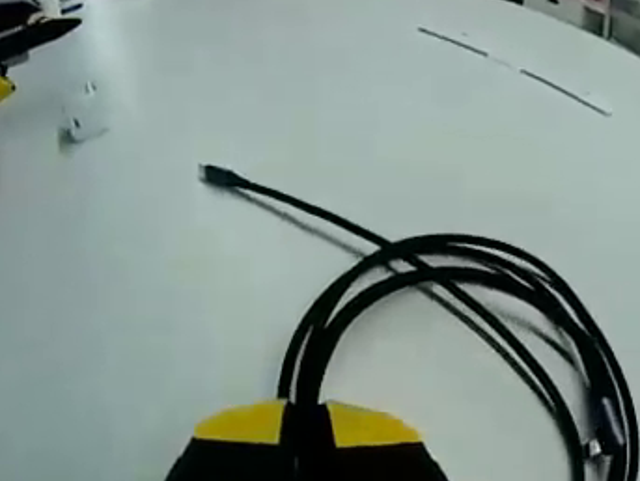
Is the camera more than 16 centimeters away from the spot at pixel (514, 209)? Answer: yep
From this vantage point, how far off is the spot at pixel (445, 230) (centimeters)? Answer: The depth is 20.7 centimeters.
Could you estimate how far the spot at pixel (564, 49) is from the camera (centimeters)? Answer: Close to 54.4 centimeters.
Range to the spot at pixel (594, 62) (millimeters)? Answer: The depth is 513 millimeters.
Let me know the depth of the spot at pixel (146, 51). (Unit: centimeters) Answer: Roughly 45.6 centimeters.
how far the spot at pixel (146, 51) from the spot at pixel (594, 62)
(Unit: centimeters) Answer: Straight line: 72.3 centimeters.
